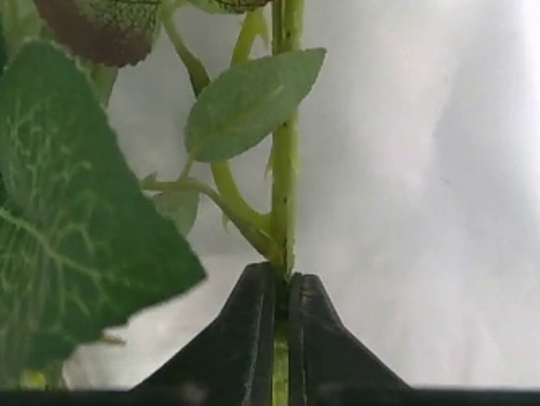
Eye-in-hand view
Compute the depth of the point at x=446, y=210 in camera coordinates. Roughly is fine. About 15 cm
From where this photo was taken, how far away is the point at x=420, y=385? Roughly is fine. About 17 cm
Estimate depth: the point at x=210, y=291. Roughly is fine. About 17 cm
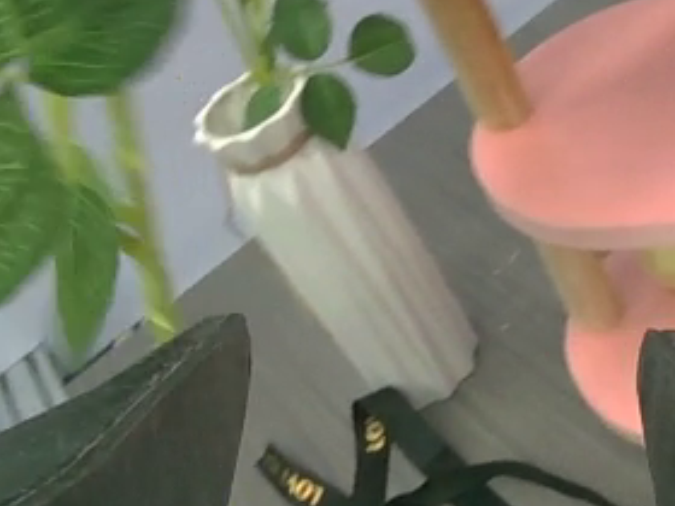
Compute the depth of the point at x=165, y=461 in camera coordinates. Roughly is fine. About 11 cm
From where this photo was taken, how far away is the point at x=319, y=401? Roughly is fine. About 69 cm
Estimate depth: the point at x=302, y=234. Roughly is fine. About 53 cm
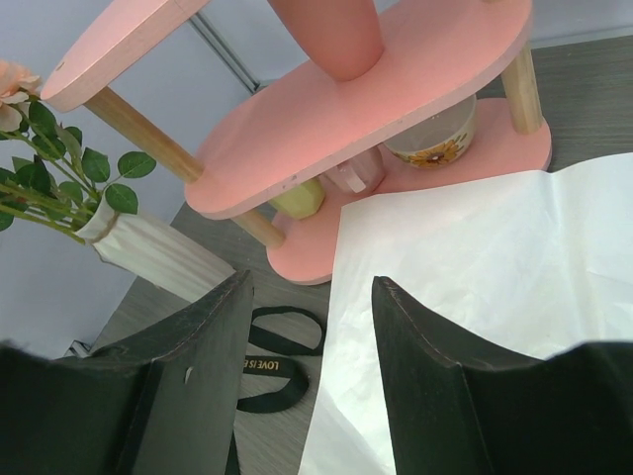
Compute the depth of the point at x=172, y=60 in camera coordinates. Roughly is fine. About 84 cm
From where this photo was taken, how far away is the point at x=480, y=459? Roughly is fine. About 6 cm
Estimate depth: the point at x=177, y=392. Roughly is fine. About 7 cm
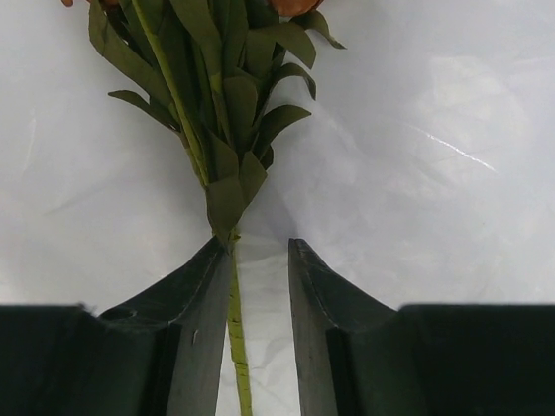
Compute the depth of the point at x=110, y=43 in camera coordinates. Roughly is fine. About 11 cm
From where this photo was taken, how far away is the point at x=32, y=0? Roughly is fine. About 13 cm
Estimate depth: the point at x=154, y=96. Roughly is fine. About 12 cm
